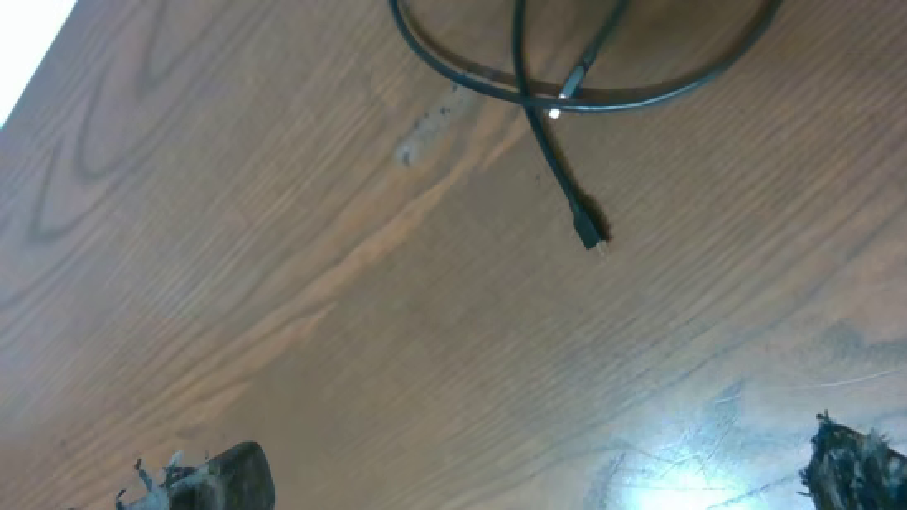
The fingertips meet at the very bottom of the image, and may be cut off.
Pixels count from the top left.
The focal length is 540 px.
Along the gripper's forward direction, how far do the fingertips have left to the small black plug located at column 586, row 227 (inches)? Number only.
8.7
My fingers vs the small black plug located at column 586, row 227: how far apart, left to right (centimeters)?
3.3 right
